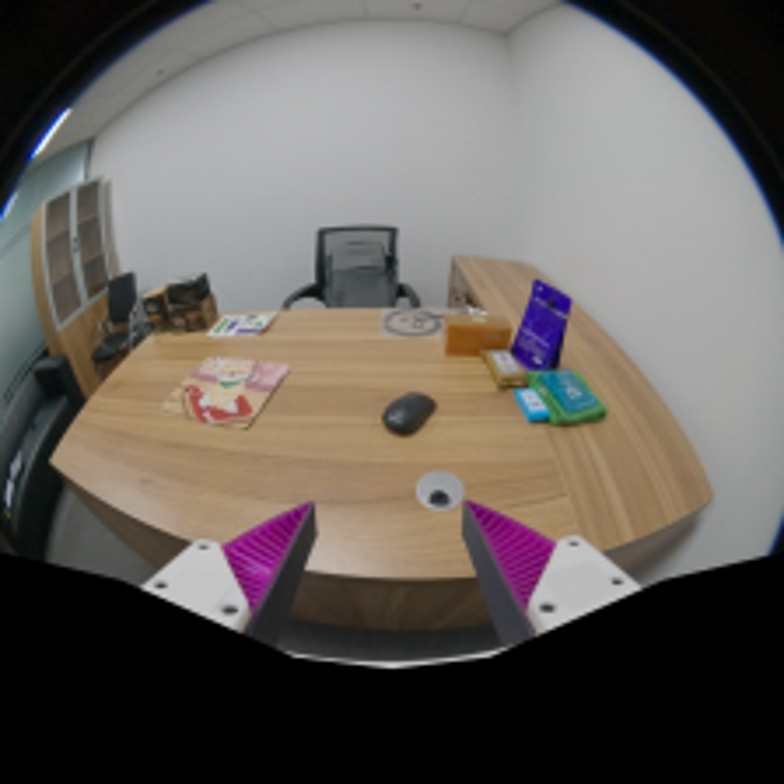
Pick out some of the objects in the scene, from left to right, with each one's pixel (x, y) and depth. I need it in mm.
brown cardboard box: [197, 316]; 779 mm
pink illustrated booklet: [222, 390]; 585 mm
green and white booklet: [253, 323]; 835 mm
black office chair: [355, 267]; 1376 mm
black computer mouse: [404, 414]; 502 mm
brown cardboard box: [463, 334]; 673 mm
small yellow packet: [505, 369]; 609 mm
small blue packet: [533, 407]; 530 mm
purple package: [544, 323]; 608 mm
green plastic packet: [544, 383]; 578 mm
small blue packet: [565, 386]; 561 mm

